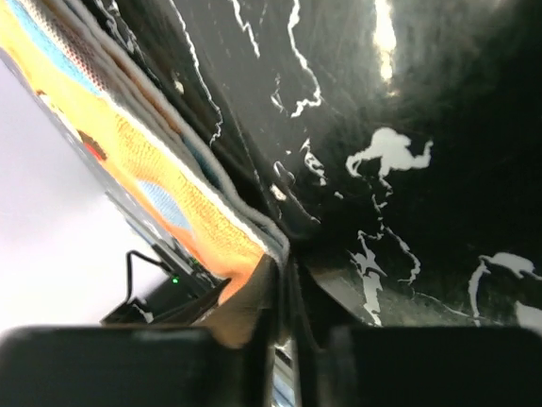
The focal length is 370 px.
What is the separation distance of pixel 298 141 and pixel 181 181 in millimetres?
69

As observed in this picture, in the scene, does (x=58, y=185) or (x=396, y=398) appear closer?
(x=396, y=398)

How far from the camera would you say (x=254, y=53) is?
0.270 ft

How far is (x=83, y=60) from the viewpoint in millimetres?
132

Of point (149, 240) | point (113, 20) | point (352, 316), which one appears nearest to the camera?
point (352, 316)

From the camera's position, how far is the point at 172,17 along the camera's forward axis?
9.9cm

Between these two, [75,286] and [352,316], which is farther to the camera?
[75,286]

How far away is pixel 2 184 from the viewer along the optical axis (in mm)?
632

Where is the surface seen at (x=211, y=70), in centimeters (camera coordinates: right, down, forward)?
(-1.6, -3.6, 10.2)

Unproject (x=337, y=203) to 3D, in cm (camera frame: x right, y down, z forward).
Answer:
(1.8, 0.0, 9.6)

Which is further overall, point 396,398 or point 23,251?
point 23,251

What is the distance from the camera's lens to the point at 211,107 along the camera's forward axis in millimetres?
117

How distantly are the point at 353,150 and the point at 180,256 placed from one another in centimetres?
43.5

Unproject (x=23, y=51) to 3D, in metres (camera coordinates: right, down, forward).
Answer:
(-0.114, -0.070, 0.175)

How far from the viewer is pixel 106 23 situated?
5.42 inches

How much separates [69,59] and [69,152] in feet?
1.996

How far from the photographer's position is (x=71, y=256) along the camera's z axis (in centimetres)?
76.1

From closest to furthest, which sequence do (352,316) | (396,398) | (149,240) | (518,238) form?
1. (396,398)
2. (518,238)
3. (352,316)
4. (149,240)

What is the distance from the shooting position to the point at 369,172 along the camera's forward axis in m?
0.078

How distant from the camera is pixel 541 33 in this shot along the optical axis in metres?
0.040

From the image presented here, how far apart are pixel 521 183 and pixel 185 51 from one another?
91 millimetres

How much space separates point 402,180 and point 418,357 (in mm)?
47
